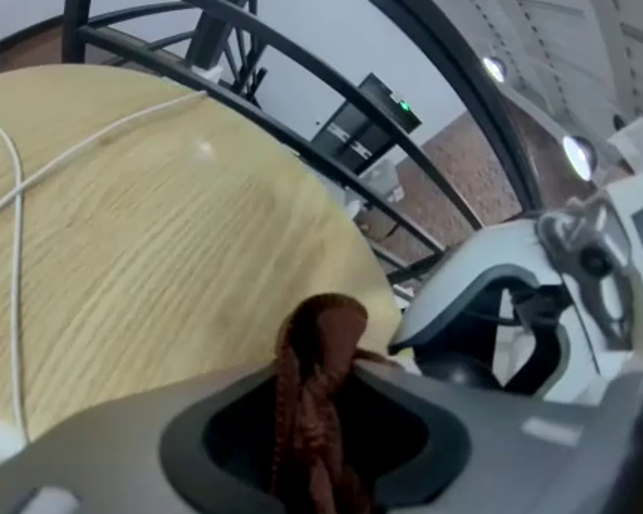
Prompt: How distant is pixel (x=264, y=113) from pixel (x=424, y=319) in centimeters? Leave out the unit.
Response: 52.2

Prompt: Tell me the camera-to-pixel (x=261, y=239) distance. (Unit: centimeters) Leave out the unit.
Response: 16.3

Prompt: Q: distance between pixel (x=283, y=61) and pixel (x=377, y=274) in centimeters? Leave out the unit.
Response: 379.3

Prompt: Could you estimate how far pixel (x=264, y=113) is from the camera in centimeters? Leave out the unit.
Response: 44.6

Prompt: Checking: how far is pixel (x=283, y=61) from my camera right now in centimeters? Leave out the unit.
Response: 263.2

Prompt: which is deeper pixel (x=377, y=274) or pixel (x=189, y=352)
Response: pixel (x=377, y=274)

